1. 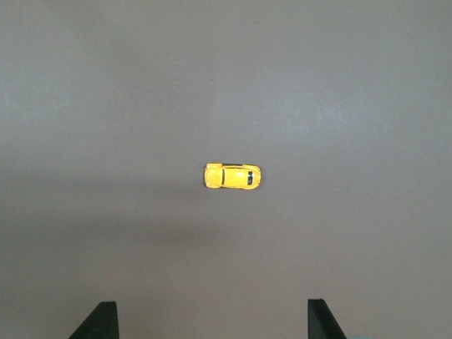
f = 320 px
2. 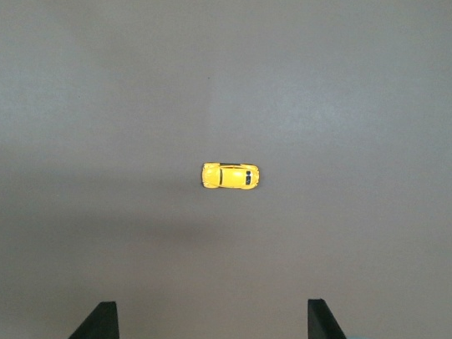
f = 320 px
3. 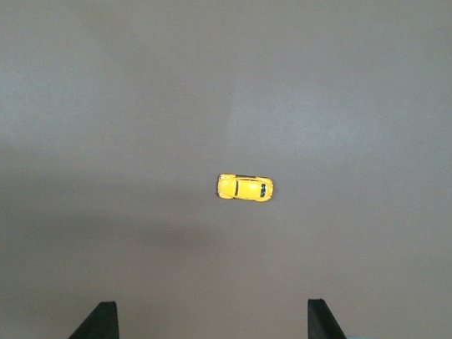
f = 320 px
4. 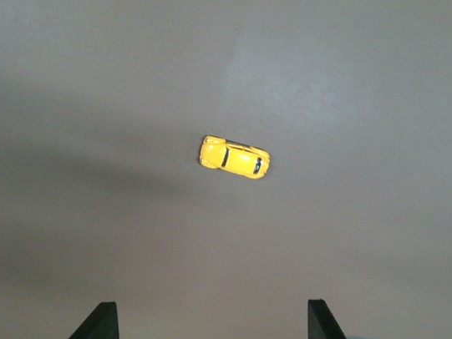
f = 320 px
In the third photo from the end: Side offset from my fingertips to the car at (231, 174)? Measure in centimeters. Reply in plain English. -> Looks like 0.7 centimetres right.
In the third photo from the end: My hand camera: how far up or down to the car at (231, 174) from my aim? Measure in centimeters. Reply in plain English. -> 3.4 centimetres up relative to the gripper axis.
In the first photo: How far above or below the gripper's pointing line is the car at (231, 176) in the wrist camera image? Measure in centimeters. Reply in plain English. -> About 3.0 centimetres up.
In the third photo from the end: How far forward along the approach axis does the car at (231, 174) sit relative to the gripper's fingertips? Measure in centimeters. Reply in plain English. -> Approximately 42.2 centimetres.
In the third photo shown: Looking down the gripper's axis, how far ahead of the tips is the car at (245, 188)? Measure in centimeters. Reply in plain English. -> 43.9 centimetres ahead.
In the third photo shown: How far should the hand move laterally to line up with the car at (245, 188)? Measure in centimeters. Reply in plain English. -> 3.4 centimetres right to line up with the car at (245, 188).
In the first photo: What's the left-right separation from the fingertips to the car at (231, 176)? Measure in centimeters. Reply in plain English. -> Probably 0.9 centimetres right.
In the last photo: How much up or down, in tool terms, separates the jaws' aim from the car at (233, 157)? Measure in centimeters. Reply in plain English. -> Around 6.7 centimetres up, I think.
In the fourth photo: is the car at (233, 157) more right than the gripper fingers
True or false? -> true
